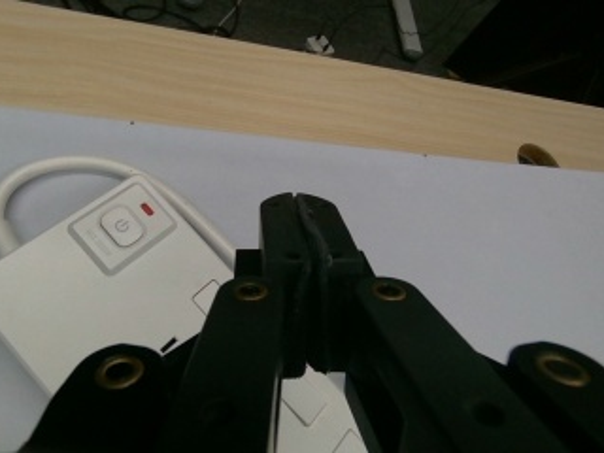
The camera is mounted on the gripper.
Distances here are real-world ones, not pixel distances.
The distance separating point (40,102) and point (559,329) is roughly 35.5 centimetres.
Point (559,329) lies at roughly 28.2 centimetres from the camera.
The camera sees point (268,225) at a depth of 9.4 centimetres.
